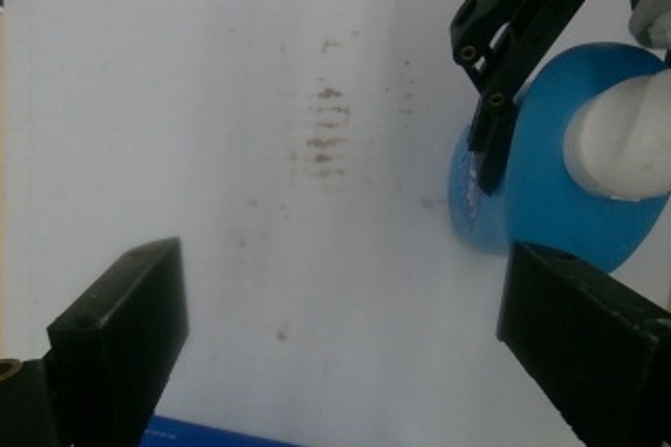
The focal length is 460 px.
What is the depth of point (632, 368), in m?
0.066
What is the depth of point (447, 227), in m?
0.319
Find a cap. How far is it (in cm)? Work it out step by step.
Location: (638, 135)
Edges: (627, 81), (655, 195)
Size in the image = sqrt((655 - 627)**2 + (195 - 81)**2) = 117 px
True size ~ 3.2 cm
Depth = focal length * true size / size in the image = 460 * 3.2 / 117 = 12.6 cm
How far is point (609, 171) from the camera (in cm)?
12.6
